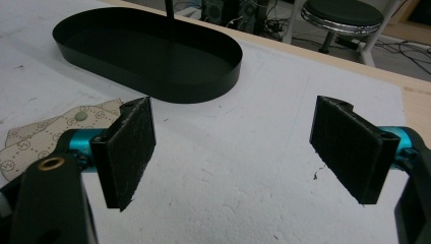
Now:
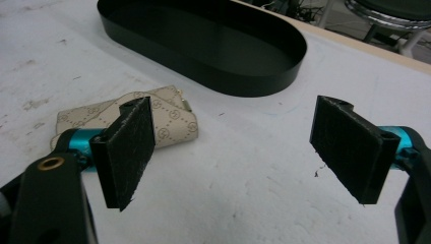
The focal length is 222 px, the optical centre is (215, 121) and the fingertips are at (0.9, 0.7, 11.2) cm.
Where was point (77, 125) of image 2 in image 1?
[26, 138]
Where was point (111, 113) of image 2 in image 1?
[57, 126]
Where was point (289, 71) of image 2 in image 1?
[226, 77]
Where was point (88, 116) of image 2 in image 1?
[37, 130]
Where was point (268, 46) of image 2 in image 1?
[213, 57]
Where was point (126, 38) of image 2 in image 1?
[82, 60]
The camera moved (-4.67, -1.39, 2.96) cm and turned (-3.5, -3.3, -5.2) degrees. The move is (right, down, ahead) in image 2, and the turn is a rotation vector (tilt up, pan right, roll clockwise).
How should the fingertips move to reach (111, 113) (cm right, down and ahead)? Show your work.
In image 1: (57, 126)
Lens distortion: small
Corrected for the turn = (57, 126) rotated by (3.5, 3.3, 5.2) degrees = (76, 99)
Parallax in x = 76 − 111 = -35 px
Pixels from centre = 76 − 215 = -139 px
Depth = (focal length × move right − pixels from centre × move ahead) ÷ parallax = (222 × (-4.67) − (-139) × 2.96) ÷ (-35) = (-1036.74 − (-411.44)) ÷ (-35) = -625.3 ÷ (-35) = 17.9 cm
Right of the camera = (x − centre x) × depth ÷ focal length = (111 − 215) × 17.9 ÷ 222 = -8.4 cm
Down from the camera = (y − centre y) × depth ÷ focal length = (113 − 121) × 17.9 ÷ 222 = -0.6 cm
From the fingertips = (right, down, depth) − fingertips = (-8.4, -0.6, 17.9) − (0.9, 0.7, 11.2) = (-9.3, -1.3, 6.7) cm
Would closing now pinch that exact spot? no
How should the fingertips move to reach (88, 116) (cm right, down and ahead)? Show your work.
In image 1: (37, 130)
Lens distortion: small
Corrected for the turn = (37, 130) rotated by (3.5, 3.3, 5.2) degrees = (57, 101)
Parallax in x = 57 − 88 = -31 px
Pixels from centre = 57 − 215 = -158 px
Depth = (focal length × move right − pixels from centre × move ahead) ÷ parallax = (222 × (-4.67) − (-158) × 2.96) ÷ (-31) = (-1036.74 − (-467.68)) ÷ (-31) = -569.06 ÷ (-31) = 18.4 cm
Right of the camera = (x − centre x) × depth ÷ focal length = (88 − 215) × 18.4 ÷ 222 = -10.5 cm
Down from the camera = (y − centre y) × depth ÷ focal length = (116 − 121) × 18.4 ÷ 222 = -0.4 cm
From the fingertips = (right, down, depth) − fingertips = (-10.5, -0.4, 18.4) − (0.9, 0.7, 11.2) = (-11.4, -1.1, 7.2) cm
Would closing now pinch that exact spot? no
